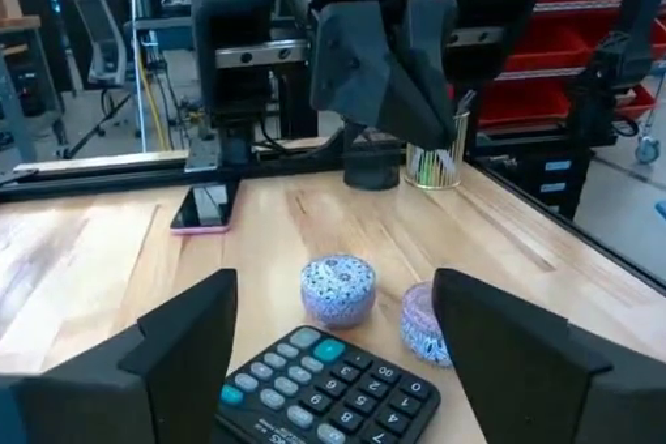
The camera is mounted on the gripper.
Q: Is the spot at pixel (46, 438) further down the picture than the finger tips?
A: Yep
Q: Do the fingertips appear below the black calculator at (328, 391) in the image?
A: Nope
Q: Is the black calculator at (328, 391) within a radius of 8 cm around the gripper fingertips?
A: Nope
